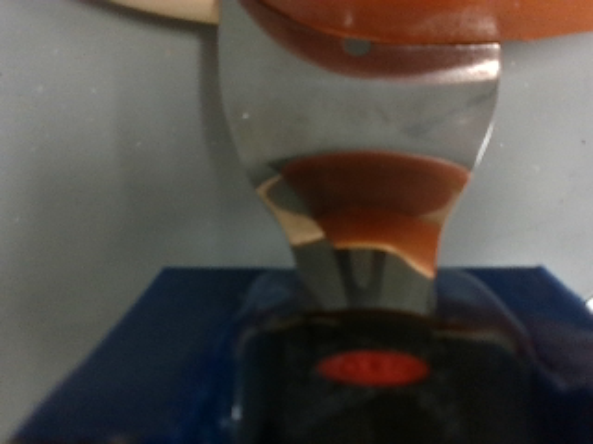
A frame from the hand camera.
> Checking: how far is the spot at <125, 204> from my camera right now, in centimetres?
10.7cm
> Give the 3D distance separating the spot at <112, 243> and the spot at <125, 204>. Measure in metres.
0.008m
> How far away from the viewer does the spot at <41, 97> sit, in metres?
0.110m
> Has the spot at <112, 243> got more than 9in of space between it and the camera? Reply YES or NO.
NO
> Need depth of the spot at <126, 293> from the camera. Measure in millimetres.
106mm
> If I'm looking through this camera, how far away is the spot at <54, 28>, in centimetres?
11.1cm
